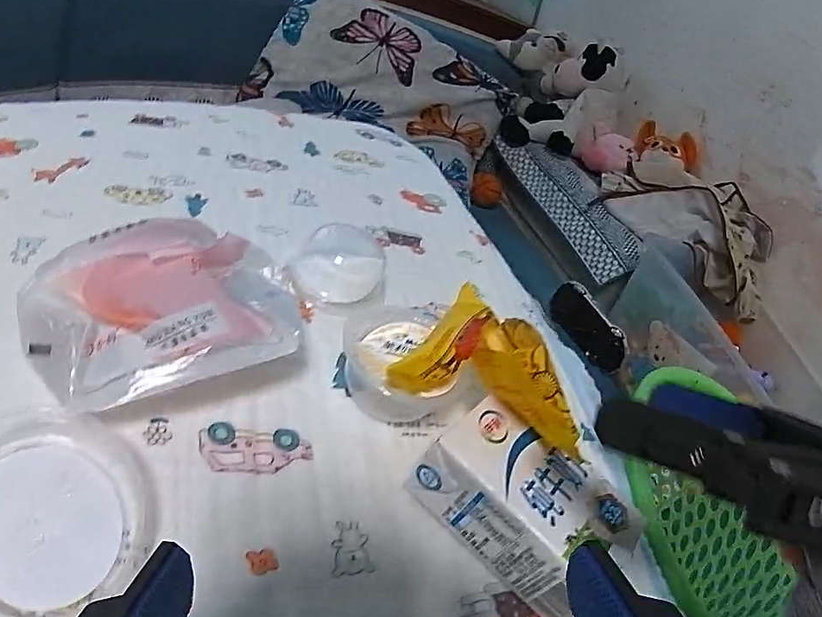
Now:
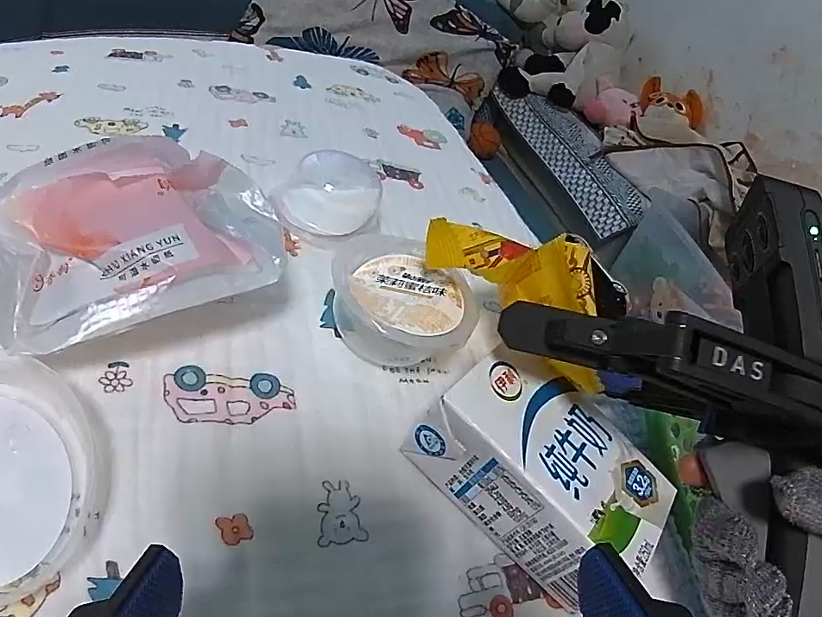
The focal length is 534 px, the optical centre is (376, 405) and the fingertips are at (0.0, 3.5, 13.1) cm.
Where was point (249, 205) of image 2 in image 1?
[270, 280]
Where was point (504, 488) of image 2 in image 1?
[491, 517]
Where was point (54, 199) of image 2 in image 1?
[101, 275]
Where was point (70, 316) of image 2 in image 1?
[119, 379]
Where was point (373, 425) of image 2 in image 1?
[379, 472]
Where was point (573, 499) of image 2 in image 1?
[550, 526]
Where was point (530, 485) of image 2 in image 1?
[513, 514]
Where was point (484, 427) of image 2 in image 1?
[474, 466]
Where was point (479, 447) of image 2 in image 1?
[470, 482]
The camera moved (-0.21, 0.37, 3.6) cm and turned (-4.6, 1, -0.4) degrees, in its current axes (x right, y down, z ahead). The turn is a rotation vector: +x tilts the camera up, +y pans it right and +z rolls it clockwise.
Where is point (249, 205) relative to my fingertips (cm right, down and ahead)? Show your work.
Same point in image 1: (270, 280)
Lens distortion: too large to triangulate
Estimated depth ≈ 21.8 cm
Right of the camera ≈ -5.5 cm
Down from the camera ≈ -8.8 cm
From the fingertips = (right, down, depth) - fingertips = (-5.5, -8.8, 21.8) - (0.0, 3.5, 13.1) = (-5.5, -12.3, 8.7) cm
Is that point where the fingertips would close? no
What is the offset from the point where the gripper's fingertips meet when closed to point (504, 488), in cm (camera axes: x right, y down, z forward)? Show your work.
Same point in image 1: (491, 517)
Lens distortion: small
With the camera's turn undone = (491, 517) rotated by (4.6, -1, 0.4) degrees = (479, 473)
Parallax in x = 479 - 504 = -25 px
Pixels from centre = 479 - 376 = 103 px
Depth = (focal length · move right - pixels from centre · move ahead) / parallax = (534 · (-0.21) - 103 · 3.6) / (-25) = (-112.14 - 370.8) / (-25) = -482.94 / (-25) = 19.3 cm
Right of the camera ≈ 4.8 cm
Down from the camera ≈ 3.1 cm
From the fingertips = (right, down, depth) - fingertips = (4.8, 3.1, 19.3) - (0.0, 3.5, 13.1) = (4.8, -0.4, 6.2) cm
Is that point where the fingertips would close? no
